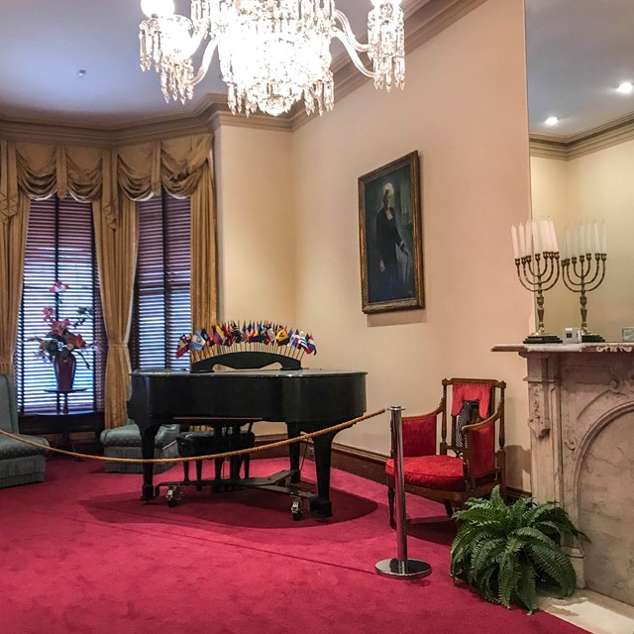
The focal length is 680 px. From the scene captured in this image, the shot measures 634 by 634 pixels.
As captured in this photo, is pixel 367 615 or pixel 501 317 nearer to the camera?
pixel 367 615

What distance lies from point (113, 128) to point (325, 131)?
260 cm

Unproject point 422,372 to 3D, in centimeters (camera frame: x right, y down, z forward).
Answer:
(81, 43, 523)

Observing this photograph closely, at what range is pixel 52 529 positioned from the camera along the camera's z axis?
438 cm

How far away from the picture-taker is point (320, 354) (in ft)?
22.4

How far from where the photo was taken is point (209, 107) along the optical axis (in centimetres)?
719

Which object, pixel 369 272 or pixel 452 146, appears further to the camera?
pixel 369 272

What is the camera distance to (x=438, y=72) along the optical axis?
502 cm

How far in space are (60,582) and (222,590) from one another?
2.75ft

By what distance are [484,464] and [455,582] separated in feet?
2.87

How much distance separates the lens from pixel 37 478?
5906 millimetres

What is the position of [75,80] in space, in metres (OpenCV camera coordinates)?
(-2.32, -2.27, 6.52)

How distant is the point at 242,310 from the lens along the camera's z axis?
7191 mm

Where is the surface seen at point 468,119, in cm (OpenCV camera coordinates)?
(105, -137, 469)

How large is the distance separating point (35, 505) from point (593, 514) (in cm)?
393

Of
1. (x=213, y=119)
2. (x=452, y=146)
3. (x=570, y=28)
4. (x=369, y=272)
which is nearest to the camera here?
(x=570, y=28)

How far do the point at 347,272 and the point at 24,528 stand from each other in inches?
134

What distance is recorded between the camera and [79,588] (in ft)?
10.8

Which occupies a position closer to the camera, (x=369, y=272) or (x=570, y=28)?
(x=570, y=28)

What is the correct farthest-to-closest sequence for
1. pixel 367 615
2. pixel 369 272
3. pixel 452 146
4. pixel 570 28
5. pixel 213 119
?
pixel 213 119 > pixel 369 272 > pixel 452 146 > pixel 570 28 > pixel 367 615

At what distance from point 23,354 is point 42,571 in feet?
14.0

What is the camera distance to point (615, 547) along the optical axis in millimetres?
3070

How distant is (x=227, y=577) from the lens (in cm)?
341
